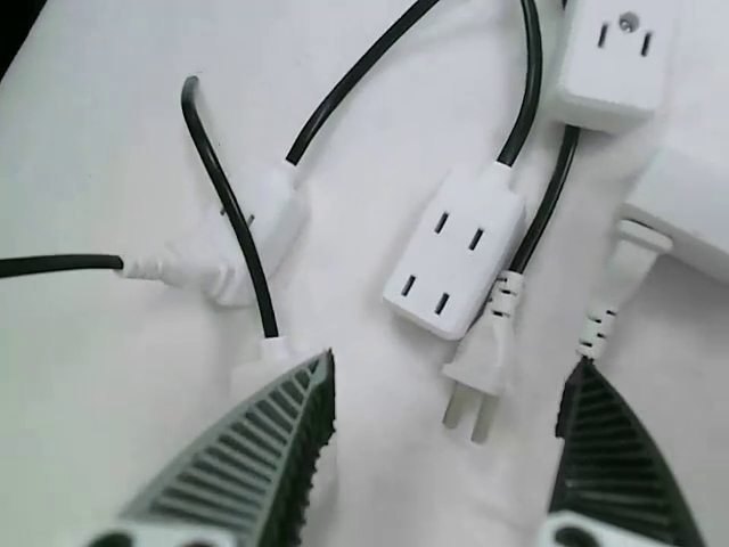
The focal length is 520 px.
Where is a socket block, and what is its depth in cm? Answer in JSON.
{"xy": [455, 256], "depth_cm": 15.3}
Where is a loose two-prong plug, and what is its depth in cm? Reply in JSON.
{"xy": [478, 377], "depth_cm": 15.2}
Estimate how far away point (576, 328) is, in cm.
14.6
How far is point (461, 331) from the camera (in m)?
0.15
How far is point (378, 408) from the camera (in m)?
0.16
